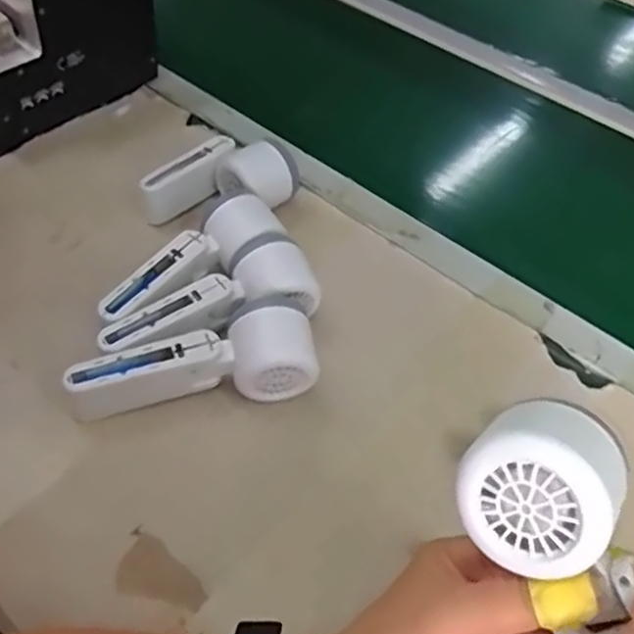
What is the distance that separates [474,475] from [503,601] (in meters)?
0.049

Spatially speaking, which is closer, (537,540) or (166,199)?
(537,540)

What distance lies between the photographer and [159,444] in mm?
447

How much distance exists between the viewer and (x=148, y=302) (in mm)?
478

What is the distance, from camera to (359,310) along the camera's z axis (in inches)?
21.83

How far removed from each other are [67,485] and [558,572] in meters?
0.287

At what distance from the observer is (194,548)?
417mm

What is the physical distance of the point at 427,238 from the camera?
2.015 ft

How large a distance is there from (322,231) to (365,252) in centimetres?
4.2

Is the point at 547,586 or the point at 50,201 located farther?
the point at 50,201

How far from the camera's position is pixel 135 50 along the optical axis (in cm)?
64.5

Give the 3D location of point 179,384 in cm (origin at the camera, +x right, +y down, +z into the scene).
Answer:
(-9.3, 4.5, 46.3)

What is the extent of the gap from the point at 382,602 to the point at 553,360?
291 mm

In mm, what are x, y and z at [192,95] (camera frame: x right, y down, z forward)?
(-127, -226, 681)

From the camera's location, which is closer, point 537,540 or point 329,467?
point 537,540

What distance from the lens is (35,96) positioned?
588mm

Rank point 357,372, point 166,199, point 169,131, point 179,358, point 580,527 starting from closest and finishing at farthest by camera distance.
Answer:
point 580,527 < point 179,358 < point 357,372 < point 166,199 < point 169,131

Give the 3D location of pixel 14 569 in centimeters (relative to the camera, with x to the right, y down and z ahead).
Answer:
(-17.2, 14.3, 39.0)

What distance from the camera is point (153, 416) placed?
46.2cm

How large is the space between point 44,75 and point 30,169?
8.3cm

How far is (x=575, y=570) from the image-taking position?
0.268m

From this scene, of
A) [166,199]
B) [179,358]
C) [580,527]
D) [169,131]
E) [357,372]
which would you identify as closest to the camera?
[580,527]

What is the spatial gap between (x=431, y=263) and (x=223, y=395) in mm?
225
